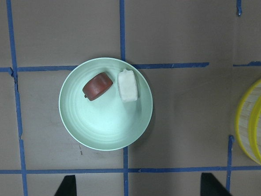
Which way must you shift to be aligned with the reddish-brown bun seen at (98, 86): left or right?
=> left
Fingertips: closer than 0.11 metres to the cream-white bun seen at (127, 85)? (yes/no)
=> no
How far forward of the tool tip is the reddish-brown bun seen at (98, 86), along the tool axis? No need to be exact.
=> 0.26 metres
